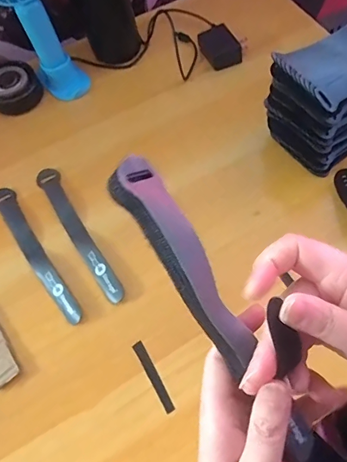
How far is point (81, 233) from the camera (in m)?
0.463
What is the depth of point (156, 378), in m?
0.383
